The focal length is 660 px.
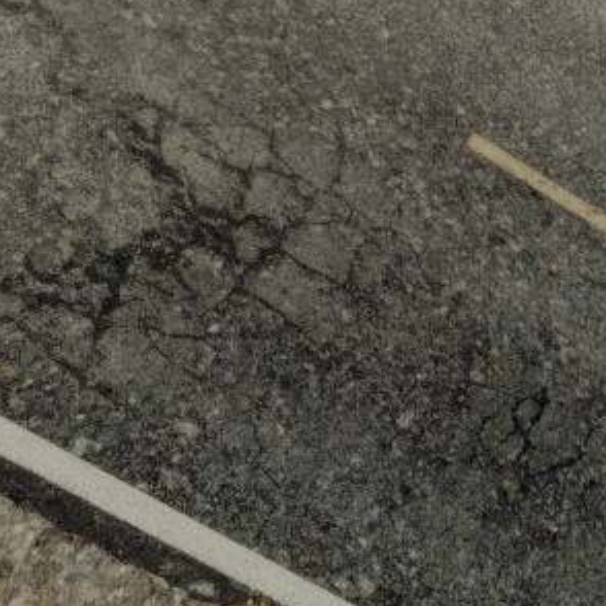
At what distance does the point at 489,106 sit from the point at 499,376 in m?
2.48

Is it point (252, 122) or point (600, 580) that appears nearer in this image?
point (600, 580)

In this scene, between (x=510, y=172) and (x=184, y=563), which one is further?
(x=510, y=172)

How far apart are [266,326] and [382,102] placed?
86.1 inches

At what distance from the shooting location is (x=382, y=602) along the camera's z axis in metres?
4.12

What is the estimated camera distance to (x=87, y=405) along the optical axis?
167 inches

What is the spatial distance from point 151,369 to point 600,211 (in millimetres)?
3866

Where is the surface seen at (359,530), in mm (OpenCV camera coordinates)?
(387, 1400, 4222)

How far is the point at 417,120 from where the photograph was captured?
5.36 meters

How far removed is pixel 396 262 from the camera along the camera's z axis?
15.9ft

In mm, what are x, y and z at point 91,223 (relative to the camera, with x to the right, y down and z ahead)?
(-1316, -535, 4581)

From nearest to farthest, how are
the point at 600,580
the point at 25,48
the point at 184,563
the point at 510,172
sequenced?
the point at 184,563 < the point at 600,580 < the point at 25,48 < the point at 510,172

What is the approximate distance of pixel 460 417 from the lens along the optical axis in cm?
455

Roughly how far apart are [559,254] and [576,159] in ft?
3.47

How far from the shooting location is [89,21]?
509 centimetres

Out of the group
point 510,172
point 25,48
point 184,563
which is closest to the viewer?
point 184,563

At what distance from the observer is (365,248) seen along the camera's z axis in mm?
4854

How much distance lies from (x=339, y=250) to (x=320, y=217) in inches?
11.3

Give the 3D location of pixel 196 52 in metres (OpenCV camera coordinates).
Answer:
(-0.78, -1.94, 5.18)

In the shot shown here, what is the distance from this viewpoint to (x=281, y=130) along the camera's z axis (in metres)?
5.07

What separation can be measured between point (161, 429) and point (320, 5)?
3.73 metres

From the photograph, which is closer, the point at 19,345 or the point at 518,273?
the point at 19,345

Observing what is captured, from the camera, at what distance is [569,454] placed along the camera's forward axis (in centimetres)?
459
